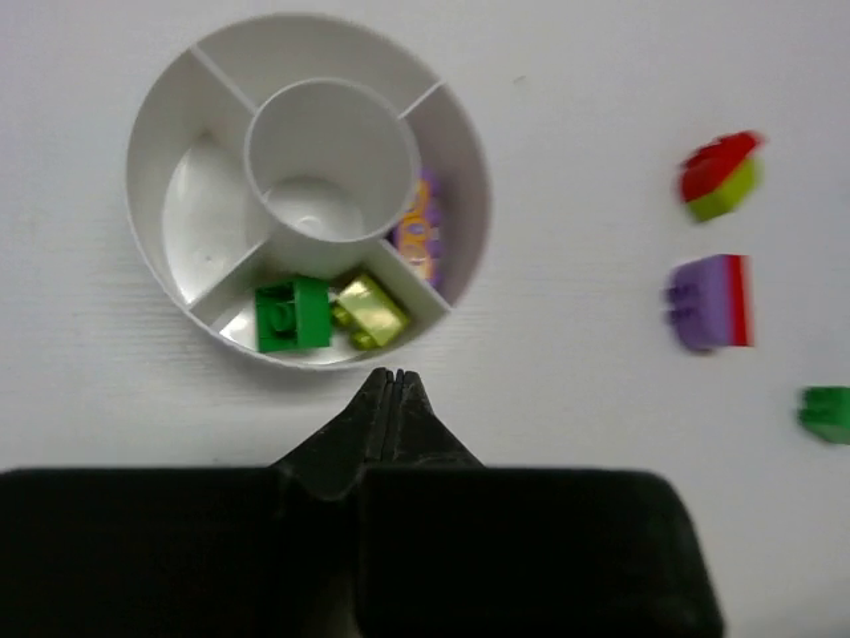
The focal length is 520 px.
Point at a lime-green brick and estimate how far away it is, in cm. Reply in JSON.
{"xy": [739, 185], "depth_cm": 36.6}
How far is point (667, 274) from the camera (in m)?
0.38
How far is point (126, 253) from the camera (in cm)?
27.0
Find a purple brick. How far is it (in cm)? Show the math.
Pixel: (697, 293)
Edge pixels: (696, 261), (702, 349)
Span in pixels = √((702 - 696)² + (349 - 261)²) = 88 px
Physical span ≈ 6.2 cm
Distance from the camera = focal length · physical span / span in pixels = 520 · 6.2 / 88 = 36.6 cm
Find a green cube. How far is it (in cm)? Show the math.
Pixel: (294, 306)
Edge pixels: (256, 316), (329, 310)
Span in pixels = √((329 - 256)² + (316 - 310)²) = 73 px
Physical span ≈ 3.6 cm
Distance from the camera = focal length · physical span / span in pixels = 520 · 3.6 / 73 = 25.6 cm
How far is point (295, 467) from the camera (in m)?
0.08
